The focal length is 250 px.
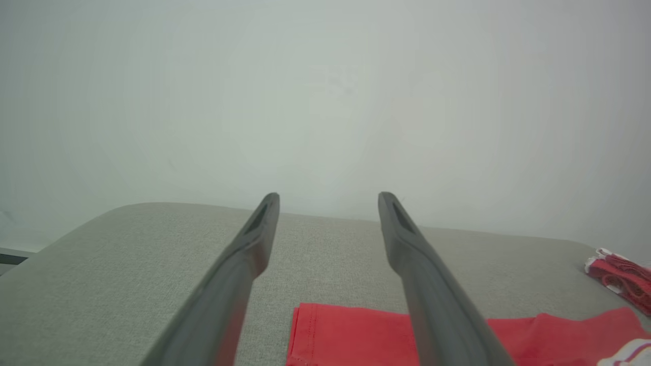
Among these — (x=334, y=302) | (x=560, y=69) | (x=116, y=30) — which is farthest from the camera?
(x=560, y=69)

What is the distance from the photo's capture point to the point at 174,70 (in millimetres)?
496

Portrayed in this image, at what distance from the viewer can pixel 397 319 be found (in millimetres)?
254

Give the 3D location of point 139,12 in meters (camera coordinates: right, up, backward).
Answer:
(-0.368, 0.357, -0.455)

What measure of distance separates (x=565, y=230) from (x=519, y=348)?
2.282ft

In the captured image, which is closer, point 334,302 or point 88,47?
point 334,302

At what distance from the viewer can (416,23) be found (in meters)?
0.490

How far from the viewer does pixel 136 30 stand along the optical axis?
1.525ft

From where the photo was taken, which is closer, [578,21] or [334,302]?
[334,302]

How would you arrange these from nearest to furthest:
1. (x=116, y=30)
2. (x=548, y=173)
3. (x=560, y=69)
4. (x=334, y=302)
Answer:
(x=334, y=302) → (x=116, y=30) → (x=560, y=69) → (x=548, y=173)

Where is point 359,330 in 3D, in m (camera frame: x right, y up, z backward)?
(0.034, -0.136, -0.236)

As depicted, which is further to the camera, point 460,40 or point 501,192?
point 501,192

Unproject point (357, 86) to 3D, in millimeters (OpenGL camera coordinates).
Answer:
(71, 234, -530)

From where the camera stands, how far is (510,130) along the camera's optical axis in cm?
58.1

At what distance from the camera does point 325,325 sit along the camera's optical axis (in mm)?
236

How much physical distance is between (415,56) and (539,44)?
0.288 meters

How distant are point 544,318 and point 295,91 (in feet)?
1.820

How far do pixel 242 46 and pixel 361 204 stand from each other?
0.445 metres

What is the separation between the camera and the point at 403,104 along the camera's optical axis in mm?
548

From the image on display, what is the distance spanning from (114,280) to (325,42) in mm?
528

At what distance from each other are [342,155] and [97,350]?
0.507 metres

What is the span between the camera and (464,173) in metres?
0.613

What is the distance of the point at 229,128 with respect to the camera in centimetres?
54.5
